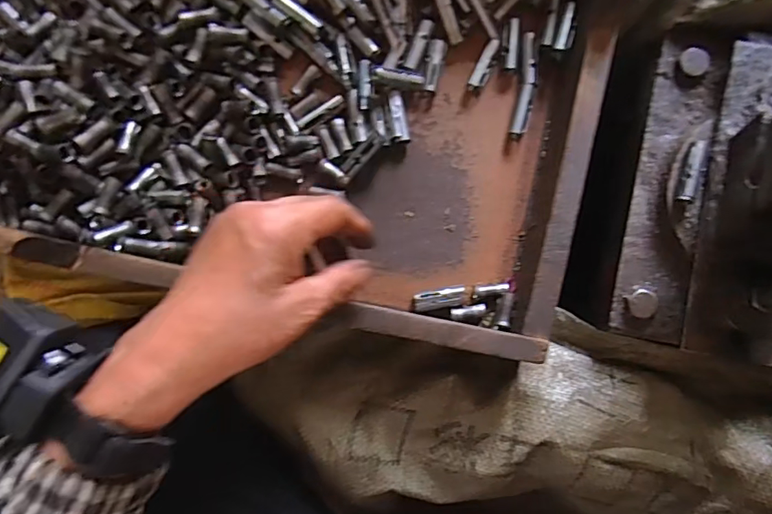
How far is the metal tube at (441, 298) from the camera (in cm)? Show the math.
Edge pixels: (411, 304), (466, 294)
True size ≈ 4.1 cm
Size in the image = √((466 − 411)² + (304 − 294)²) = 56 px
Focal length ≈ 510 px
Distance from the camera = focal length × true size / size in the image = 510 × 4.1 / 56 = 37.3 cm
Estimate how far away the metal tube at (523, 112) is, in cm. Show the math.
Edge pixels: (529, 83), (514, 140)
True size ≈ 4.3 cm
Size in the image = √((529 − 514)² + (140 − 83)²) = 59 px
Distance from the camera = focal length × true size / size in the image = 510 × 4.3 / 59 = 37.2 cm
